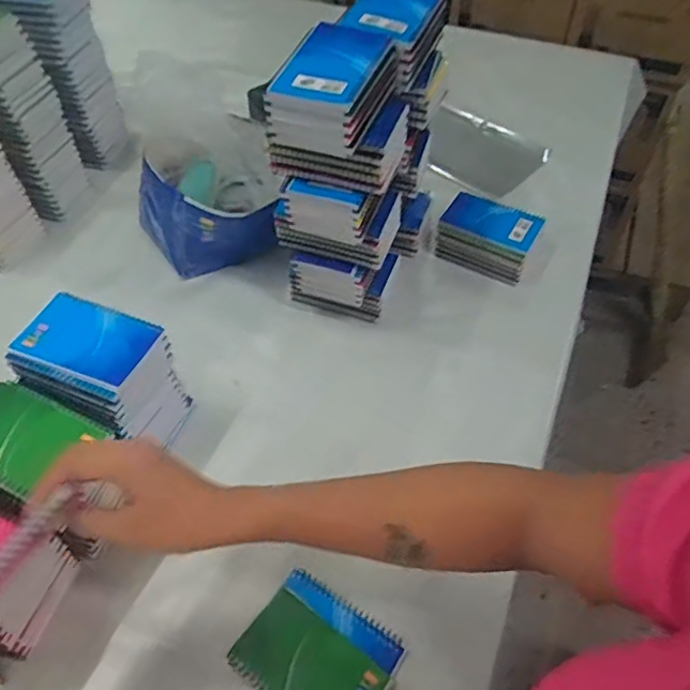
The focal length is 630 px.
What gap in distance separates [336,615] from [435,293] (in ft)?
1.560

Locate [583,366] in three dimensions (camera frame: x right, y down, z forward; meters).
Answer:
(0.768, 0.071, 2.033)

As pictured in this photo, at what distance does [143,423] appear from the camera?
2.403 ft

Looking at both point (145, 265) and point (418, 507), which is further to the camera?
point (145, 265)

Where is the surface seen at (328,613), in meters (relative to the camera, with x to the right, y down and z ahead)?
(-0.016, 0.261, 0.615)

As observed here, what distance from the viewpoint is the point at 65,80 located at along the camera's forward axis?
3.101 feet

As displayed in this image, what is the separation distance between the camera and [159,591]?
24.95 inches

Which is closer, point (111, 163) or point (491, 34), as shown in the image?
point (111, 163)

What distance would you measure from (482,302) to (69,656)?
66.9 centimetres

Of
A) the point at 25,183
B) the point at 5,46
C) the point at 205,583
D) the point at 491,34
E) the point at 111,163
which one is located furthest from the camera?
the point at 491,34

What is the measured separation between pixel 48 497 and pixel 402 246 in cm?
64.4

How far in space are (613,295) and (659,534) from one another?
208.3cm

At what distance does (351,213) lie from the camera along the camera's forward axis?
2.271 feet

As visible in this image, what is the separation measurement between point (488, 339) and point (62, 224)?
26.86 inches

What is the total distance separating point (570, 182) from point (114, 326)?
0.892m

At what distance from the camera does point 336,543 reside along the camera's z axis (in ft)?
1.520

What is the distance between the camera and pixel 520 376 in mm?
865

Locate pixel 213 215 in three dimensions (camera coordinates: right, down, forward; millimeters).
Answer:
(-172, -169, 826)

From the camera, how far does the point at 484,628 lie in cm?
61.3

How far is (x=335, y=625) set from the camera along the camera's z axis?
0.608 m

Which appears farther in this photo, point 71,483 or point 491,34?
point 491,34

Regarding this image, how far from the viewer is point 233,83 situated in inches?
54.08

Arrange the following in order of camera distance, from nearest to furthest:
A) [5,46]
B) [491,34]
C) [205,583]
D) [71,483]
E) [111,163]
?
[71,483]
[205,583]
[5,46]
[111,163]
[491,34]
